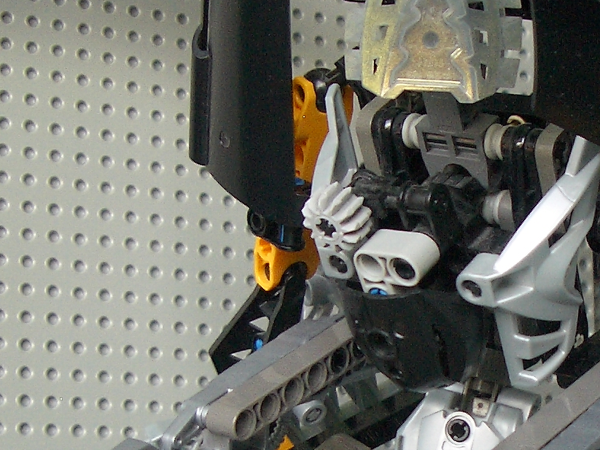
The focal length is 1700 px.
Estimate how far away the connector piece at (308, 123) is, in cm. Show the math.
Opposite edges: (305, 77), (308, 184)
Physical size ≈ 2.5 cm
Size in the image = √((308 − 305)² + (184 − 77)²) = 107 px
Distance = focal length × physical size ÷ size in the image = 1700 × 2.5 ÷ 107 = 39.7 cm
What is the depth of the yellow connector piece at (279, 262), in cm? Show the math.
Opposite edges: (253, 260), (319, 260)
Physical size ≈ 1.6 cm
Size in the image = 319 − 253 = 66 px
Distance = focal length × physical size ÷ size in the image = 1700 × 1.6 ÷ 66 = 41.2 cm
